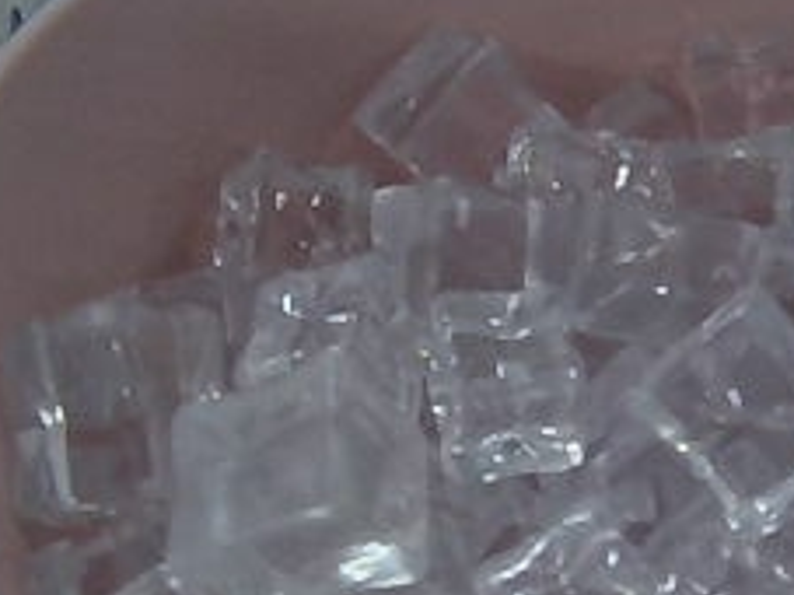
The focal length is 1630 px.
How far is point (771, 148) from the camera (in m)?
0.248
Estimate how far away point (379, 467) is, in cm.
18.9
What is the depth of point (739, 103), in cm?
26.0
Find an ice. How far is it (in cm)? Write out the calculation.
Pixel: (302, 516)
Edge pixels: (170, 530), (423, 448)
Apparent span = sqrt((423 - 170)^2 + (530 - 448)^2) = 266 px
Physical span ≈ 3.2 cm
Depth = focal length * physical span / apparent span = 1630 * 3.2 / 266 = 19.6 cm
